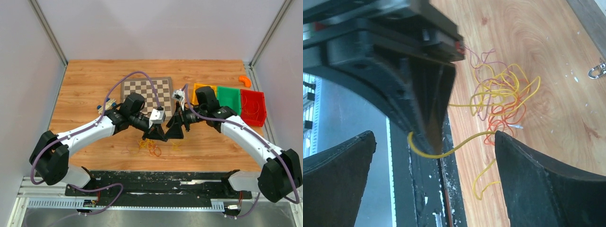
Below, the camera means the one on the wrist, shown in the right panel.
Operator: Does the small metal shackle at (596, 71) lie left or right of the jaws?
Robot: Confirmed: right.
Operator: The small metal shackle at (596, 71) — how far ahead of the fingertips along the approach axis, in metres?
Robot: About 0.131 metres along the axis.
